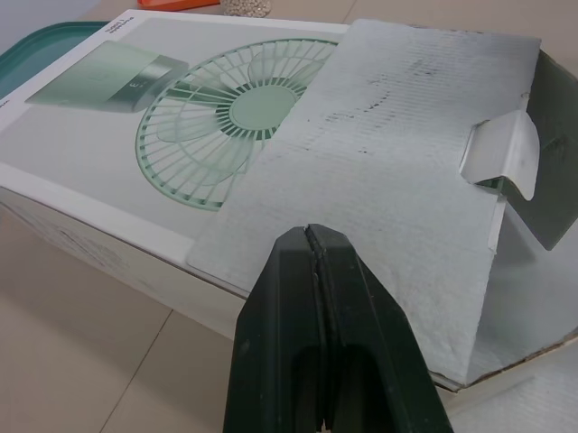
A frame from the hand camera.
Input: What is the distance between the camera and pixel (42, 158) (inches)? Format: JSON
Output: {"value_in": 5.8}
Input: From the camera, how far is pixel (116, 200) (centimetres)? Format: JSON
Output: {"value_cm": 12.6}
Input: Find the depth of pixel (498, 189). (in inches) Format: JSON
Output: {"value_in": 4.0}
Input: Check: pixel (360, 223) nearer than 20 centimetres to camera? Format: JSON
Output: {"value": true}
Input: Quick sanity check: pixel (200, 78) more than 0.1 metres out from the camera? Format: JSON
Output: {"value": true}
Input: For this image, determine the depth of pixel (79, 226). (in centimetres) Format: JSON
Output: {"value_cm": 13.2}
